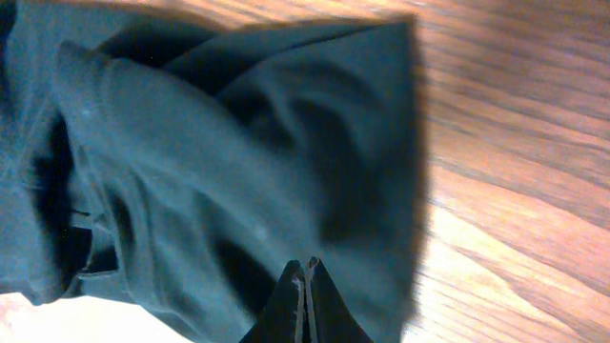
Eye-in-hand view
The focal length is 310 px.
the surface at [556, 252] z-depth (cm): 13.6
the surface at [91, 312] or the surface at [144, 26] in front: surface at [144, 26]
nearer the camera, the surface at [97, 33] or the surface at [302, 170]: surface at [302, 170]
the surface at [230, 165] depth estimate (cm): 16.3
lens-to-surface at [574, 161] distance (cm): 12.7
